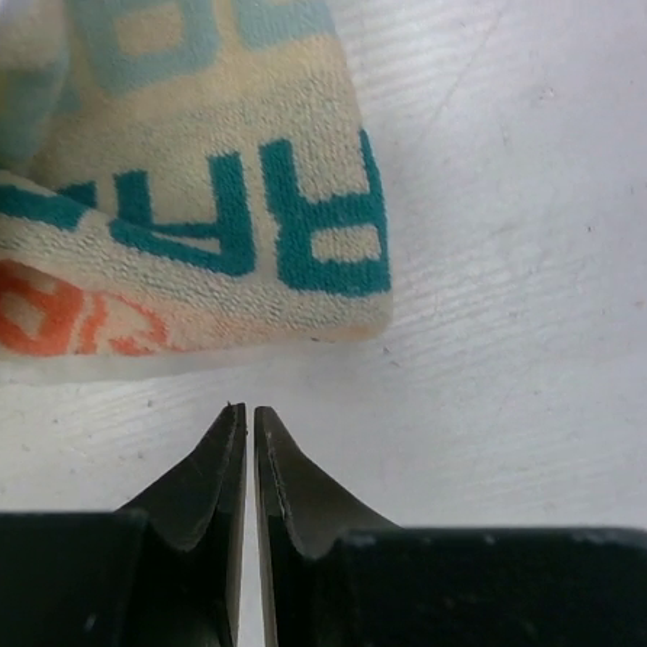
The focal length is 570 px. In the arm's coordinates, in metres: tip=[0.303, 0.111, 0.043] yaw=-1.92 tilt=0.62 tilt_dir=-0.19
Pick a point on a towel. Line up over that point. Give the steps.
Towel: pixel (86, 174)
Spot straight below the gripper: (261, 380)
Error right in the picture: about -0.046 m
Error up in the picture: about 0.062 m
Picture right, in the arm's axes = (cos(yaw), sin(yaw)) = (cos(-1.92), sin(-1.92)) = (-0.342, -0.940)
Picture up, in the arm's axes = (-sin(yaw), cos(yaw)) = (0.940, -0.342)
Move = error right * picture right + error up * picture up = -0.046 * (-0.342, -0.940) + 0.062 * (0.940, -0.342) = (0.074, 0.022) m
Goal = tip + move = (0.303, 0.111) + (0.074, 0.022) = (0.377, 0.133) m
Distance to move = sqrt(0.074^2 + 0.022^2) = 0.077 m
Lined up already (within 0.02 m)? 0.077 >= 0.02, so no
